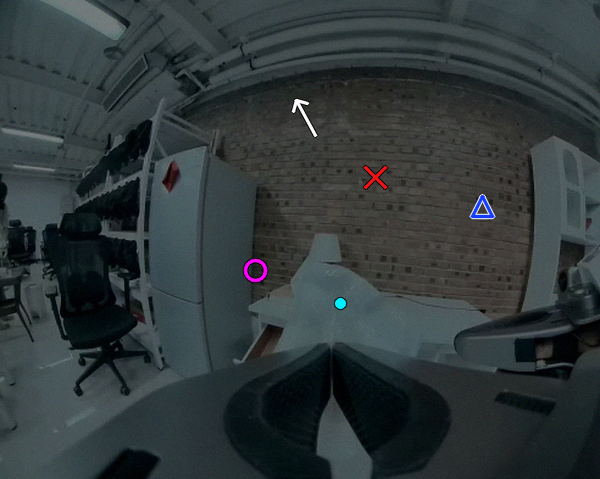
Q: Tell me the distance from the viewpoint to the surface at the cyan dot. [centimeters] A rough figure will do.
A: ~11 cm
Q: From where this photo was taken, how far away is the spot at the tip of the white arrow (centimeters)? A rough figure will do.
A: ~138 cm
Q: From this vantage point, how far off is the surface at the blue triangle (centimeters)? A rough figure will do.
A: ~91 cm
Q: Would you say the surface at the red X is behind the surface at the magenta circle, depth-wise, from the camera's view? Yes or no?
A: no
